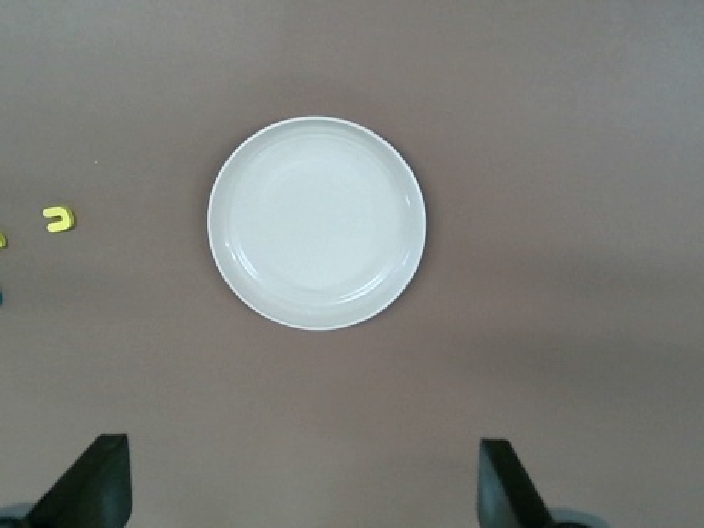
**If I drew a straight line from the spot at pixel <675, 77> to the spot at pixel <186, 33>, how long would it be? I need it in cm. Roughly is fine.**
Roughly 44 centimeters

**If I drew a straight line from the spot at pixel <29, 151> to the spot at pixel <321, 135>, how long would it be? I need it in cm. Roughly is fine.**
Roughly 28 centimeters

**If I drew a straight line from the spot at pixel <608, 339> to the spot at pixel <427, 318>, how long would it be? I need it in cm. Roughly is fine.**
Roughly 18 centimeters

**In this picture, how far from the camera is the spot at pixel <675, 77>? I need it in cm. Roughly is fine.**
Roughly 52 centimeters

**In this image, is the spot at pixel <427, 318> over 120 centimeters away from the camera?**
No

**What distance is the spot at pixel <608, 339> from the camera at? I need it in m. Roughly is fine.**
Roughly 0.58 meters

